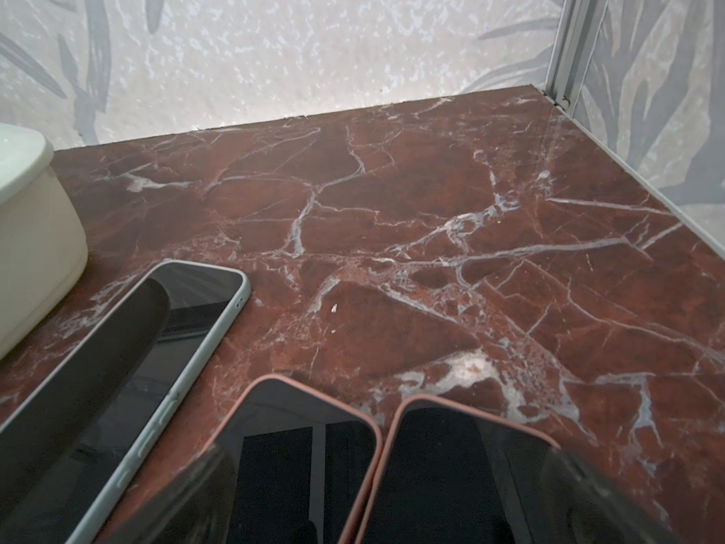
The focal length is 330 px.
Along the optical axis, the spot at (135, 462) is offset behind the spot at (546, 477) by 0.067 metres.
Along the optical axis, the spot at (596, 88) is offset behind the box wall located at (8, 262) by 0.175 metres.
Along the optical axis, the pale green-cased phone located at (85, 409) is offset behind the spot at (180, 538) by 0.104 metres.
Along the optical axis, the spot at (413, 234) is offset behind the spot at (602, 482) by 0.169 metres.
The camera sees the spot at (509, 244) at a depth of 0.222 metres.
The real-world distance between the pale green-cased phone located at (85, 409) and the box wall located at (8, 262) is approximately 0.092 metres.
